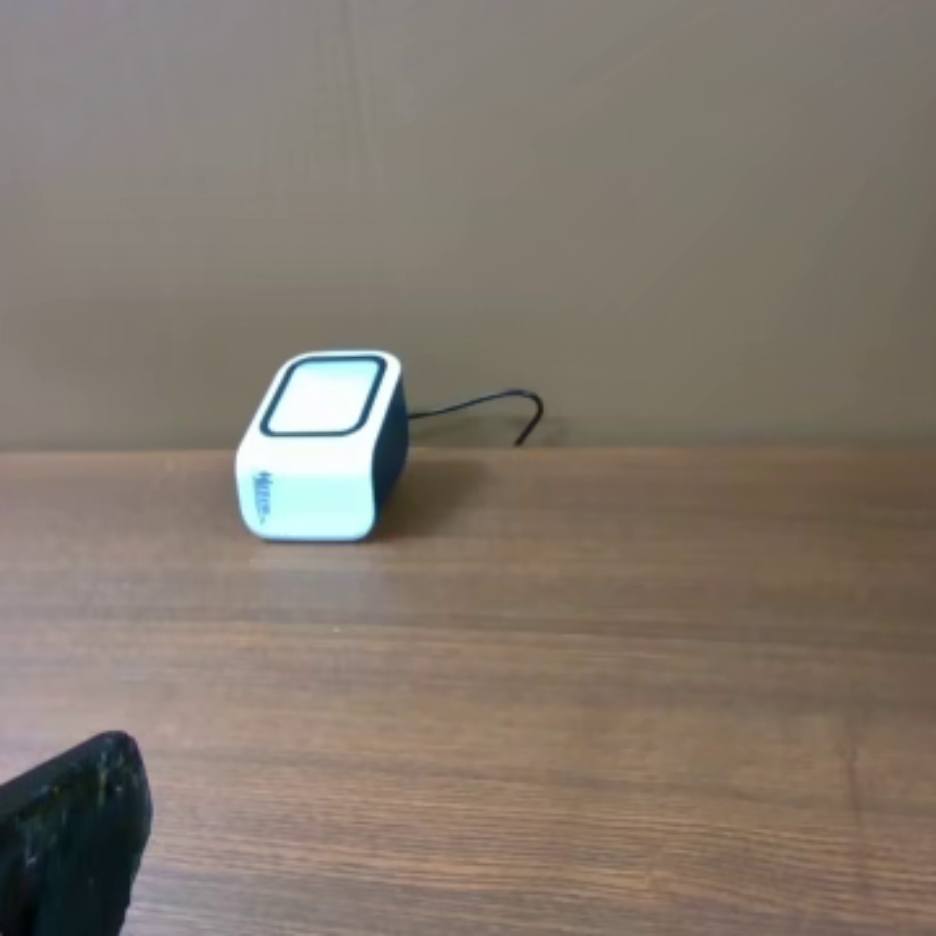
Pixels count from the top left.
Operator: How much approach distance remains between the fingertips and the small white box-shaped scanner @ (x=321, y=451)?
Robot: Approx. 396 mm
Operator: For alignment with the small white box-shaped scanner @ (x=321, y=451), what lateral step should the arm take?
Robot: Left by 144 mm
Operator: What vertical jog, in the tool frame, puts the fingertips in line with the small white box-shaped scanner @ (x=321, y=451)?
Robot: Down by 134 mm
